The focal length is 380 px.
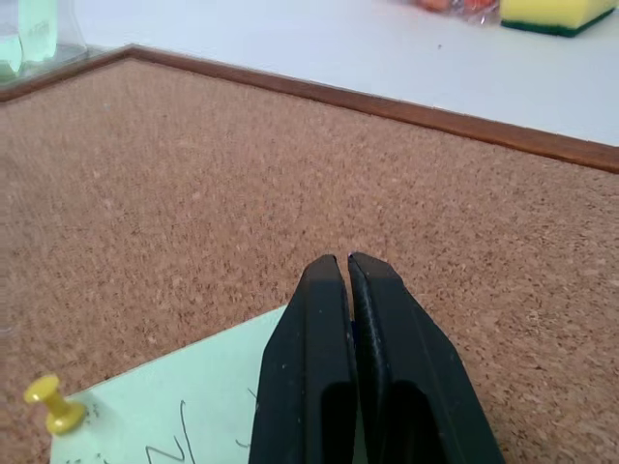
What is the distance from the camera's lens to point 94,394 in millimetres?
92

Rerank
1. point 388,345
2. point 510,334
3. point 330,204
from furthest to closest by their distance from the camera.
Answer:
point 330,204 > point 510,334 > point 388,345

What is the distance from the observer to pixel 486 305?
10.6 cm

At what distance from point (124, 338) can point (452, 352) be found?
85 mm

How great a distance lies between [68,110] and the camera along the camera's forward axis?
8.64 inches

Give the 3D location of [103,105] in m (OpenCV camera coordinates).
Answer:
(-0.118, -0.074, 0.221)

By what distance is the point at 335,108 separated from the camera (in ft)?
0.658

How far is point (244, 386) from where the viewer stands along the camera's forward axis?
9.2cm

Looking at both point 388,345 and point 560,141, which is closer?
point 388,345

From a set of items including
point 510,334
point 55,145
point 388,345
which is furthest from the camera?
point 55,145

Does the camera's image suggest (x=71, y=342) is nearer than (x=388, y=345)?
No

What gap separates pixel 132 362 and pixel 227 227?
0.054 meters

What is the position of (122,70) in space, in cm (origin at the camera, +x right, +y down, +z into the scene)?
(-12.8, -11.4, 26.6)

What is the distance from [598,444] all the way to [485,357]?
0.026 m

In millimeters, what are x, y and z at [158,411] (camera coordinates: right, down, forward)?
(-34, 42, 88)

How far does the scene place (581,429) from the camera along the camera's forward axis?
81 mm

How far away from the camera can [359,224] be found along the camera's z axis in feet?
0.436

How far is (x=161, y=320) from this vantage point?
4.25 inches

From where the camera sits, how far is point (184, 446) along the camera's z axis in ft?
0.271

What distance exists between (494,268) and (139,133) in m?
0.172

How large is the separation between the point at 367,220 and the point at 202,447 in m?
0.085

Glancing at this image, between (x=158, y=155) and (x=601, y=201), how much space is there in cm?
18.0

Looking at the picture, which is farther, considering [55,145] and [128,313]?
[55,145]
